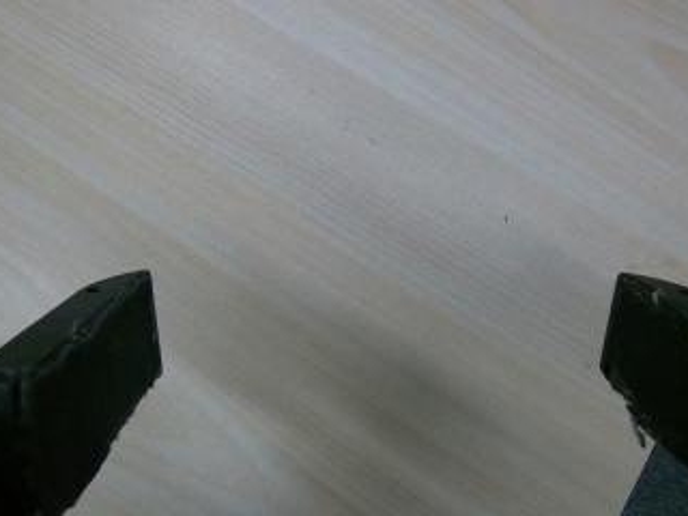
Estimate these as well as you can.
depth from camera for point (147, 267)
0.15m.
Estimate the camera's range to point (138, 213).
0.15m.
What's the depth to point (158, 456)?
0.14m.
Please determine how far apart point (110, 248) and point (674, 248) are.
0.18m.
